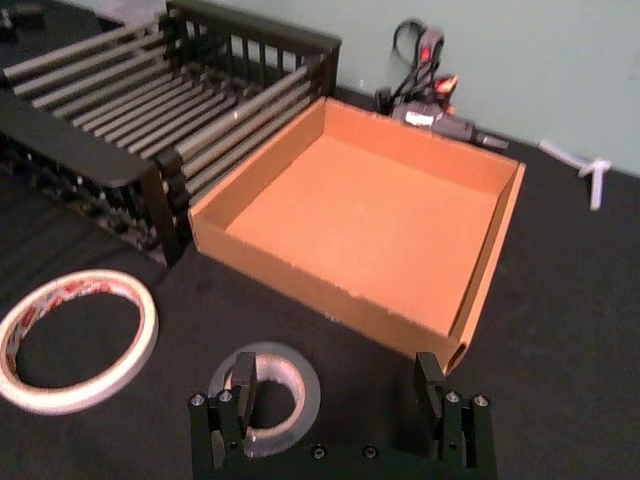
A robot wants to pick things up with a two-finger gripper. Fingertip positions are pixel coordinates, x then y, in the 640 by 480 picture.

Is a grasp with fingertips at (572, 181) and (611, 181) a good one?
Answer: Yes

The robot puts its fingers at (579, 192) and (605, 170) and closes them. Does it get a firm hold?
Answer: No

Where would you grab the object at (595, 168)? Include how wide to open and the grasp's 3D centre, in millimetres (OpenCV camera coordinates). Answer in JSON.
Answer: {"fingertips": [[570, 174], [609, 179]], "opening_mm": 39, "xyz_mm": [265, -68, 386]}

